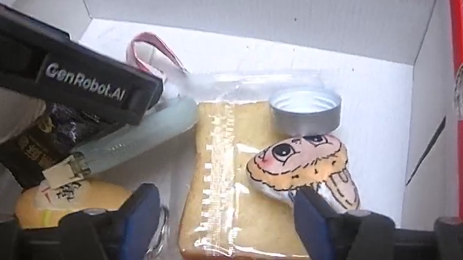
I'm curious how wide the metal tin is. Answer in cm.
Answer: The span of the metal tin from edge to edge is 3.6 cm.
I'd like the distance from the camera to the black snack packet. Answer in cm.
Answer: The camera sees the black snack packet at a depth of 23.0 cm.
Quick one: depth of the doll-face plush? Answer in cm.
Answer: The doll-face plush sits 20.0 cm from the camera.
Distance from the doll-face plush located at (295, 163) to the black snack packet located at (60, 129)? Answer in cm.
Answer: The doll-face plush located at (295, 163) lies at a distance from the black snack packet located at (60, 129) of about 13.3 cm.
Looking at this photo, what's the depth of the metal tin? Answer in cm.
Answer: The distance between the lens and the metal tin is 21.5 cm.
